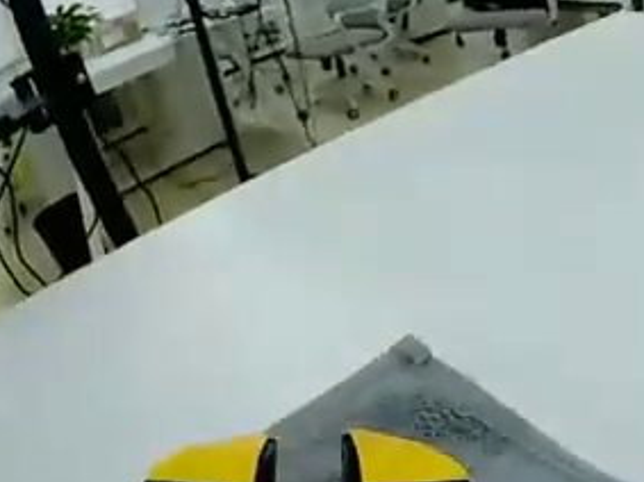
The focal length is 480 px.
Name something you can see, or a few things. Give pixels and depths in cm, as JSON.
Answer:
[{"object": "table", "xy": [633, 217], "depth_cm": 21.4}]

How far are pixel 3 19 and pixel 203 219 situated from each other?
445.5 centimetres

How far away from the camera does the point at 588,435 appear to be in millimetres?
132

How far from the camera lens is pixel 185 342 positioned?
0.719 feet

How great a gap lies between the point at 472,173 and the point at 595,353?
0.514 ft

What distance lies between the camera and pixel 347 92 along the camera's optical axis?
3.075 m

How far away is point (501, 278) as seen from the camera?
207mm

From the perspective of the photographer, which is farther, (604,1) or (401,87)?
(401,87)

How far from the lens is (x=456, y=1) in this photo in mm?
2239

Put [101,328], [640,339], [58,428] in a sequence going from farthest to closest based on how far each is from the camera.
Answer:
[101,328], [58,428], [640,339]

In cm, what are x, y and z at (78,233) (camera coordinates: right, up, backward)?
(-94.0, 2.4, -170.4)

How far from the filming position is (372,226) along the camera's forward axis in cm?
26.8

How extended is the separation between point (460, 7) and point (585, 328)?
2.339m

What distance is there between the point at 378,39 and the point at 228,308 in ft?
8.595

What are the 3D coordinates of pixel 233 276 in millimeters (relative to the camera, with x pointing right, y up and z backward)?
(-47, -19, -257)

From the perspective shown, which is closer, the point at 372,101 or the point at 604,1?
the point at 604,1

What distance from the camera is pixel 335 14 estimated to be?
9.440 ft

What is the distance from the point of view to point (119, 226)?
1.783 feet
